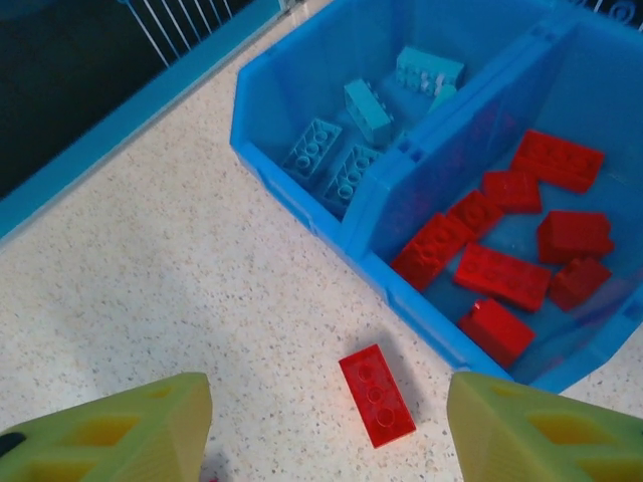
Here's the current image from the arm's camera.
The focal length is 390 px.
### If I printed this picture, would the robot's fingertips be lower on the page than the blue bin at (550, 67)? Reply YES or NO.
YES.

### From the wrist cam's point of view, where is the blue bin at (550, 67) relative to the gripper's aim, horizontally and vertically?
Shift 16.4 centimetres right and 6.3 centimetres up.

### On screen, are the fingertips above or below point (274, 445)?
In the picture, the fingertips are above point (274, 445).

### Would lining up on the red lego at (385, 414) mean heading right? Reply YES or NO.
YES

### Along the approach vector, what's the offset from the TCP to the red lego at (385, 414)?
12.5 centimetres ahead.

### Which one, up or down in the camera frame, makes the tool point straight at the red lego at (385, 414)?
Down, in the image.

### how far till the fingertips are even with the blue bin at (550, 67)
That'd be 24.7 centimetres.

